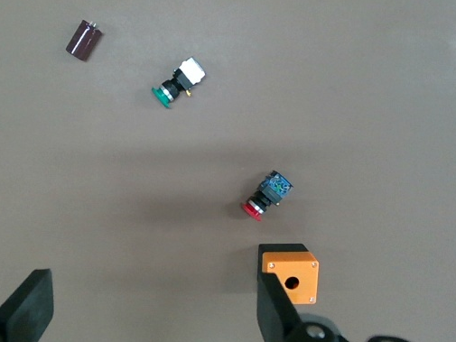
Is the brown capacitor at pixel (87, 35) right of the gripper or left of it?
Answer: left
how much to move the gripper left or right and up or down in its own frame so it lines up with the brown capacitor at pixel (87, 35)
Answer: 12.0 centimeters left; 18.6 centimeters up
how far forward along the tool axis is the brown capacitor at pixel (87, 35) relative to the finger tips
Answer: roughly 36.0 centimeters
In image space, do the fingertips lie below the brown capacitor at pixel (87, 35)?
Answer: yes
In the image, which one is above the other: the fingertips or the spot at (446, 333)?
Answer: the fingertips
